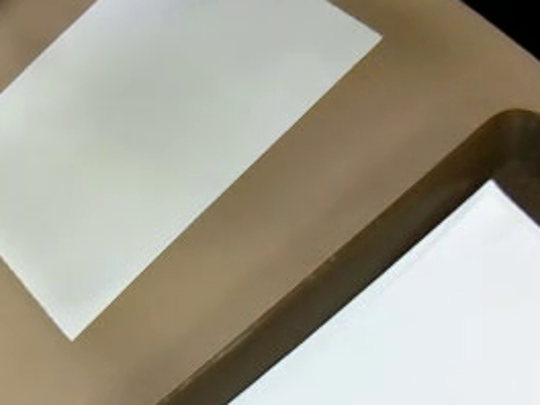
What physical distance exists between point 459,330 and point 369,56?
7.85 inches

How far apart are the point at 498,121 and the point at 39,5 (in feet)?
1.26

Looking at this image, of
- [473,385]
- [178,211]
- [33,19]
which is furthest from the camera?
[33,19]

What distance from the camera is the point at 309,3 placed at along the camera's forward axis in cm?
53.4

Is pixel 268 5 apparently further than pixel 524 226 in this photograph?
Yes

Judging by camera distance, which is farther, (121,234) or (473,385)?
(121,234)

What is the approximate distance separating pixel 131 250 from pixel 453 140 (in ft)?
0.72

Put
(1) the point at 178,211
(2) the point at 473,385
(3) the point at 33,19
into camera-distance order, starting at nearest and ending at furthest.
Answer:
1. (2) the point at 473,385
2. (1) the point at 178,211
3. (3) the point at 33,19

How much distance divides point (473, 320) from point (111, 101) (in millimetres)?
298

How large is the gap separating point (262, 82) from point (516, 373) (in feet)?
0.84

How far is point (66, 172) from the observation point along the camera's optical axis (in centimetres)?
51.6

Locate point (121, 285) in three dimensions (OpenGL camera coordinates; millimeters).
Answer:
(-95, -53, -469)

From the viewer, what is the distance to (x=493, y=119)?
432 mm

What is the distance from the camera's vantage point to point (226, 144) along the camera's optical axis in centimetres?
49.7

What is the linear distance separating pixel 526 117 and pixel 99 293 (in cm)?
29.2

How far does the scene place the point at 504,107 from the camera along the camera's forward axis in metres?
0.47

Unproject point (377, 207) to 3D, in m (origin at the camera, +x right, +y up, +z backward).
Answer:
(0.067, -0.002, -0.456)

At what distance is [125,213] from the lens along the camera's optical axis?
0.49 metres

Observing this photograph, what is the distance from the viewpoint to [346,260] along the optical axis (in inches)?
16.52

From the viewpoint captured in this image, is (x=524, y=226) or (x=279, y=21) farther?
(x=279, y=21)

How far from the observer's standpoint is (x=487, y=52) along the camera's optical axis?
1.599ft

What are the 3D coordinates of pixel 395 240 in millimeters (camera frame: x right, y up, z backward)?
(74, -21, -430)

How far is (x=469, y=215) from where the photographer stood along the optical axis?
1.433 ft
